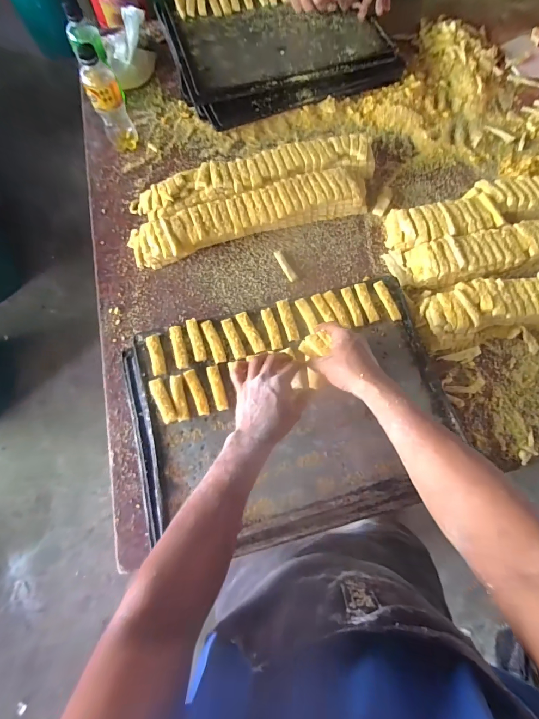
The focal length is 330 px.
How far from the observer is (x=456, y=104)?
2.463ft

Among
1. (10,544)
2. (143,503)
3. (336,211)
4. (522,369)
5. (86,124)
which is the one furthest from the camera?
(10,544)

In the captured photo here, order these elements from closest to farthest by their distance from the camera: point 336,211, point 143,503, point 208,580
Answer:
point 208,580, point 143,503, point 336,211

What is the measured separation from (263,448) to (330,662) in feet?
0.683

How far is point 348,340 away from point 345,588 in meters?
0.275

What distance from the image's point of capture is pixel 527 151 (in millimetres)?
703

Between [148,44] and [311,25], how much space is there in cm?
39.0

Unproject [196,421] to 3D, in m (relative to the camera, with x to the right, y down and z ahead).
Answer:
(-0.109, 0.093, 0.503)

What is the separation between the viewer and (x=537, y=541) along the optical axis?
0.273 m

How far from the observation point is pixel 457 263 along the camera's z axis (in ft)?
1.869

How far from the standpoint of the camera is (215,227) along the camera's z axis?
0.594 meters

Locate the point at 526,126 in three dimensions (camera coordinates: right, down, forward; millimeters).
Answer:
(556, -504, 722)

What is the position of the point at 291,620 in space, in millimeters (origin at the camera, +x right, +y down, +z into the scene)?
(19, 224, 287)

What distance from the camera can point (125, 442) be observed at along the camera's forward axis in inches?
20.13

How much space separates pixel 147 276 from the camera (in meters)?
0.611

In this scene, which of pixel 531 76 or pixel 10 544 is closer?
pixel 531 76

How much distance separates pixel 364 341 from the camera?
1.481 ft

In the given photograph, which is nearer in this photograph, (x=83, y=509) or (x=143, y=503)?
(x=143, y=503)

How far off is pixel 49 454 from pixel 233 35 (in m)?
1.427

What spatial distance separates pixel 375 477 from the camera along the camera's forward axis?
1.571 feet

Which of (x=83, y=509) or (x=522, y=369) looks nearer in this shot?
(x=522, y=369)

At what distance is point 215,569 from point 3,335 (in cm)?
167.3

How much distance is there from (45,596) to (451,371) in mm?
1471
